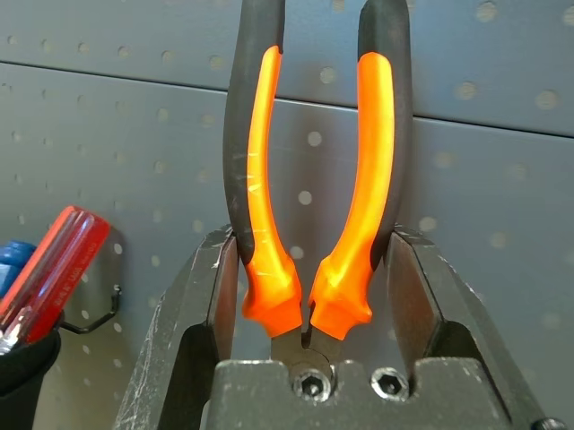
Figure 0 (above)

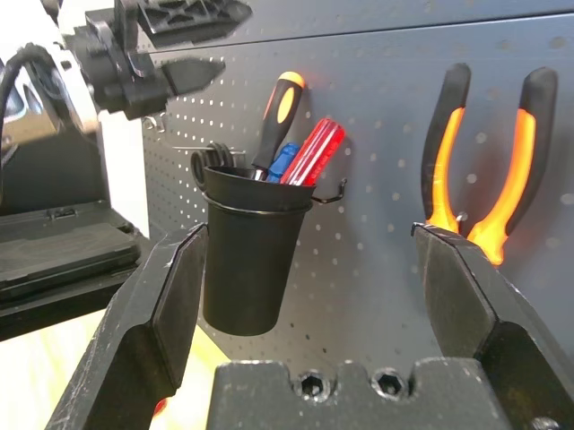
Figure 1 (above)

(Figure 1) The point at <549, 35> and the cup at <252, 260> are 21.2 centimeters apart.
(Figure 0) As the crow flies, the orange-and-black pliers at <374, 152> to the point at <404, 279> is 4.3 centimeters.
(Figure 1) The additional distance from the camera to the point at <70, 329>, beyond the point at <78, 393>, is 49.0 centimeters.
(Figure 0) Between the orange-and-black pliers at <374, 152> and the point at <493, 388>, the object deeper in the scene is the orange-and-black pliers at <374, 152>.
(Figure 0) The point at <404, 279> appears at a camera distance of 11.2 centimeters.
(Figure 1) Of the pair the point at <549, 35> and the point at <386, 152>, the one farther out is the point at <386, 152>.
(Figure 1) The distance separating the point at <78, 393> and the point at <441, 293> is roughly 9.2 centimeters.
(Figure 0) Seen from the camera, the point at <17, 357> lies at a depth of 13.4 centimeters.
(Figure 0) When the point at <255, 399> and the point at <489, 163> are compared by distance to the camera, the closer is the point at <255, 399>.
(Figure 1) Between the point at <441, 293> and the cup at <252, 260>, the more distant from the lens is the cup at <252, 260>.
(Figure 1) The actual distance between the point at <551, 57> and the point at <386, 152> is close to 10.7 centimeters.
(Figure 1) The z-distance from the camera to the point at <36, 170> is 105.5 centimeters.
